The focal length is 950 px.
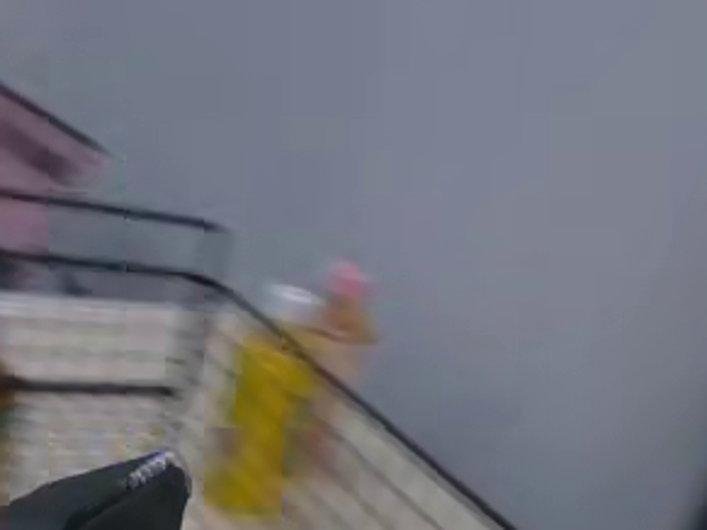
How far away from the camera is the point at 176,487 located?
0.323 ft

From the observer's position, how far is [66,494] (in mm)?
81

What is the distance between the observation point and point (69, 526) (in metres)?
0.075

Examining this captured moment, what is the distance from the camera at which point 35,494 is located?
81 millimetres
